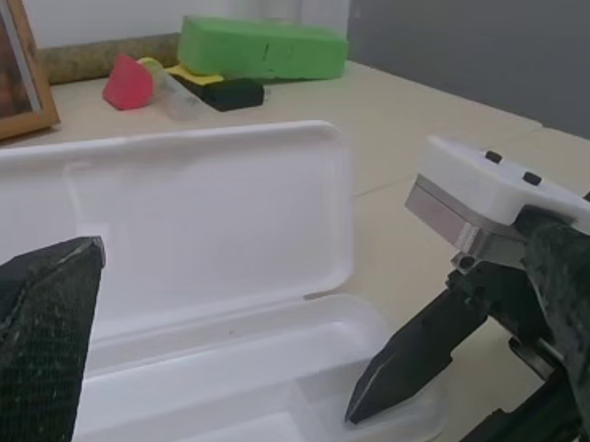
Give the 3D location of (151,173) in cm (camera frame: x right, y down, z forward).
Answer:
(-7.7, -2.5, 33.5)

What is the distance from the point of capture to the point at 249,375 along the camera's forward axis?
12.60 inches

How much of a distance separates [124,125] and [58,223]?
0.346 m

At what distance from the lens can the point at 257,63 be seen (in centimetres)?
78.5

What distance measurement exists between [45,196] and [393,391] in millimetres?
191

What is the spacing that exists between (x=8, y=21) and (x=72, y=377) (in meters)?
0.603

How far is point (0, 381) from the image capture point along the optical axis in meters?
0.063

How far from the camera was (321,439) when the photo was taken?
28.3cm

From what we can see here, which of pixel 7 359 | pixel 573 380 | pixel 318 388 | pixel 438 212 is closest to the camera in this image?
pixel 7 359

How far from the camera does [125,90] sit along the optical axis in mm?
684

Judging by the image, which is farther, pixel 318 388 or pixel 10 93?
pixel 10 93

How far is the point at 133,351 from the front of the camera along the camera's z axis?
1.050ft

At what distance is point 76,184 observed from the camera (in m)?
0.319

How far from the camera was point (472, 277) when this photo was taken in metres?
0.244

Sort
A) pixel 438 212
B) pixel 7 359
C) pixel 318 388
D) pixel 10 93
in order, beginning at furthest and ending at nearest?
pixel 10 93, pixel 318 388, pixel 438 212, pixel 7 359

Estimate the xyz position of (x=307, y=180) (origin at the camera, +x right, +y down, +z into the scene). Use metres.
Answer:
(0.007, -0.024, 0.379)

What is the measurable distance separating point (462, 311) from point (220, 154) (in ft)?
0.520

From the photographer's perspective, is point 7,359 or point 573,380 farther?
point 573,380

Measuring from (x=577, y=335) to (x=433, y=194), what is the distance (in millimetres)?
136

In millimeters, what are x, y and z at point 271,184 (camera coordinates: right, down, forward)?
(-14, -21, 369)

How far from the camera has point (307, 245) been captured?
0.385m

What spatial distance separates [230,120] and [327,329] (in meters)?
0.364

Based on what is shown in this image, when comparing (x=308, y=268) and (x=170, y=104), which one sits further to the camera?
(x=170, y=104)
